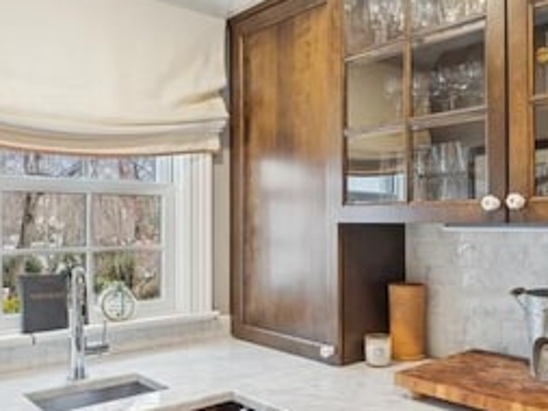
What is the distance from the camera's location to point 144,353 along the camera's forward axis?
2.32 m

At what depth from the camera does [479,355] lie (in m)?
1.76

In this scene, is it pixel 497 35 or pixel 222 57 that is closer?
pixel 497 35

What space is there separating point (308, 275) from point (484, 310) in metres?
0.63

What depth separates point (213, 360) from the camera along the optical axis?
7.11ft

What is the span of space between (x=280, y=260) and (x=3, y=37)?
3.77 ft

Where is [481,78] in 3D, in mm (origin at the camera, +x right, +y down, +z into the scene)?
(549, -327, 1555)

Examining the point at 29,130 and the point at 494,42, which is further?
the point at 29,130

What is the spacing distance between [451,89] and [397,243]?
681mm

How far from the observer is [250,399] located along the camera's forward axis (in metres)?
1.67

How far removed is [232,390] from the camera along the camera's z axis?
68.6 inches

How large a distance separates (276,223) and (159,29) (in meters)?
0.85

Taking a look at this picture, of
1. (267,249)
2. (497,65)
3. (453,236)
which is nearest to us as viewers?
(497,65)

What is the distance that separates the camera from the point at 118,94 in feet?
7.65

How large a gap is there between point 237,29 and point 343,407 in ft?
5.42

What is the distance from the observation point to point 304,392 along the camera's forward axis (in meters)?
1.70

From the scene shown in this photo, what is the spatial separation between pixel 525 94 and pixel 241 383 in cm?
114

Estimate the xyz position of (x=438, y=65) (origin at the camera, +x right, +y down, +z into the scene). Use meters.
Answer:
(0.48, -0.39, 1.72)

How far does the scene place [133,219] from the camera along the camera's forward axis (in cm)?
252

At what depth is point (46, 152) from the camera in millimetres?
2178

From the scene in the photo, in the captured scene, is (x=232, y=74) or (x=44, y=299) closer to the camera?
(x=44, y=299)

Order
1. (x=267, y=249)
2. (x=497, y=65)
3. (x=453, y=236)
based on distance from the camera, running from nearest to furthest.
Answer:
1. (x=497, y=65)
2. (x=453, y=236)
3. (x=267, y=249)

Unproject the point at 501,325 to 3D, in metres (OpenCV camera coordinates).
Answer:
(0.72, 0.38, 1.80)
